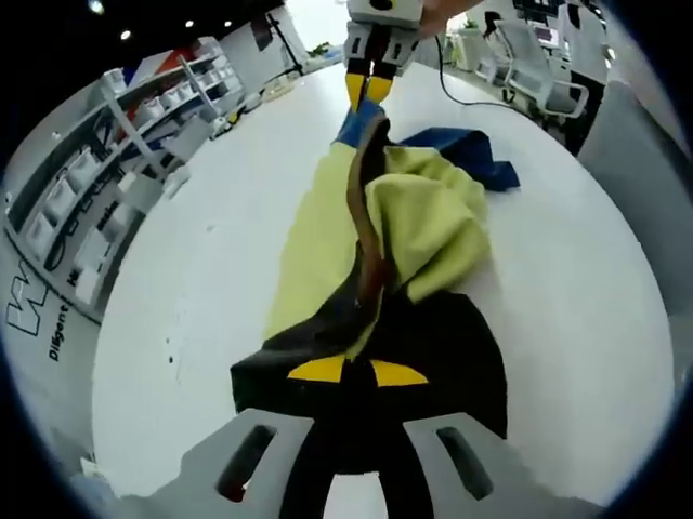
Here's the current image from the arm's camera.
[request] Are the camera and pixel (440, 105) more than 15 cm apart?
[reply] yes
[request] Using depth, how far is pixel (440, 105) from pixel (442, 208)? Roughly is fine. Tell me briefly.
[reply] Around 35 cm.
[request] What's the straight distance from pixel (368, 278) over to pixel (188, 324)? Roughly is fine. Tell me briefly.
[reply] About 25 cm, straight-line.
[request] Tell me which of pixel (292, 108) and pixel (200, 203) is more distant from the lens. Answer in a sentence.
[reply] Pixel (292, 108) is deeper.
